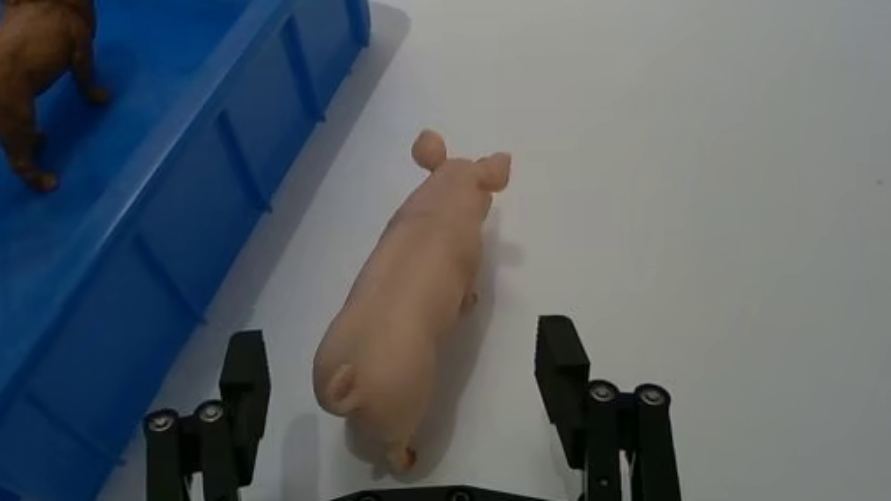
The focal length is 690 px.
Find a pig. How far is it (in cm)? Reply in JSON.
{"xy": [413, 286], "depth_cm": 17.1}
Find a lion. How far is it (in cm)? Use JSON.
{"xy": [41, 41], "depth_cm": 25.4}
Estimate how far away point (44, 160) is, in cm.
27.7
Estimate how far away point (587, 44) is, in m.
0.287
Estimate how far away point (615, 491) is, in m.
0.130
